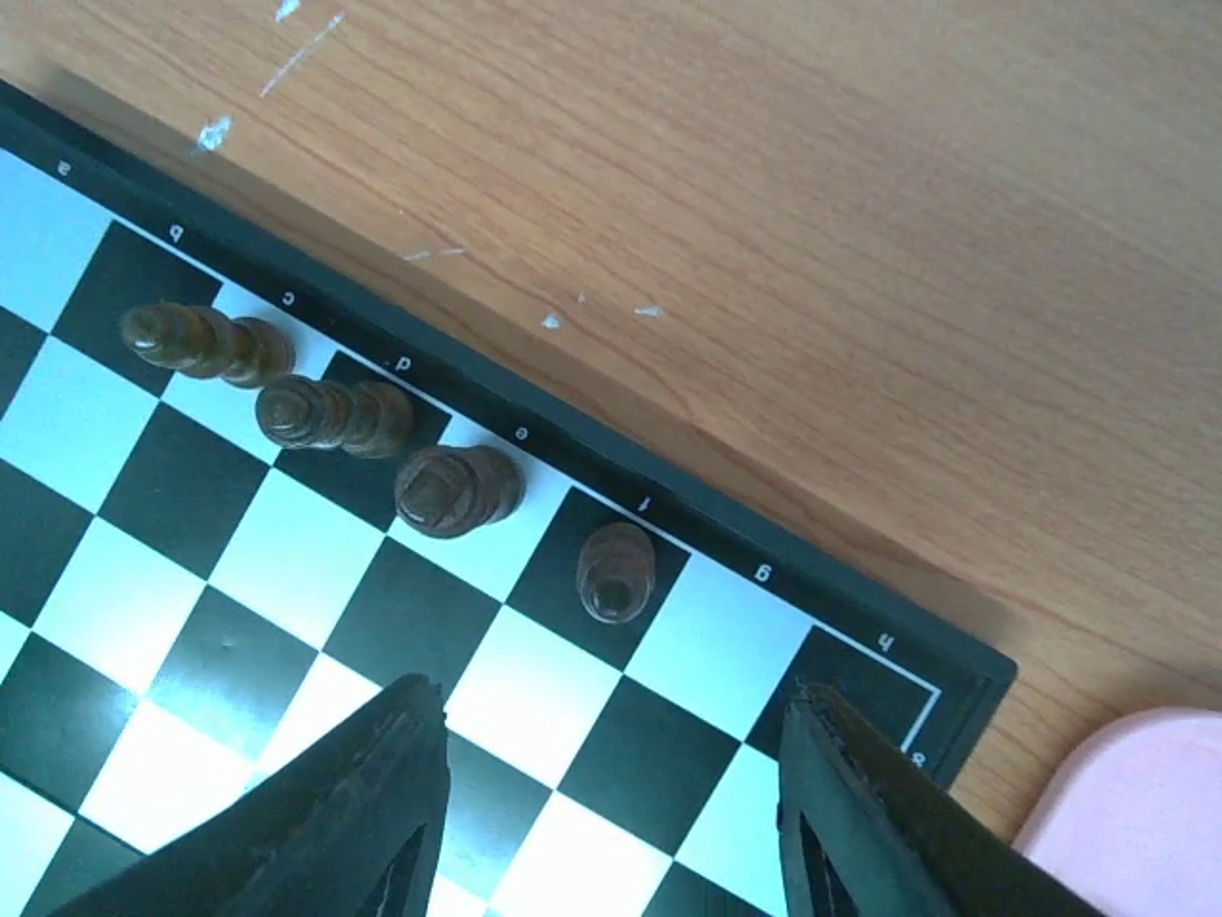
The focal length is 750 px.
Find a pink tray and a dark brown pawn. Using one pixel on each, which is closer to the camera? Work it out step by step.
Pink tray: pixel (1127, 822), depth ≈ 18.0 cm
Dark brown pawn: pixel (197, 342), depth ≈ 13.8 cm
Comparison: 13.8 < 18.0
Closer to the camera: dark brown pawn
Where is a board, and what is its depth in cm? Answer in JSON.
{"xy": [214, 591], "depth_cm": 17.4}
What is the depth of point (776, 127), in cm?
18.5
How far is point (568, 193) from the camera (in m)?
0.187
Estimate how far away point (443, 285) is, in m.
0.189
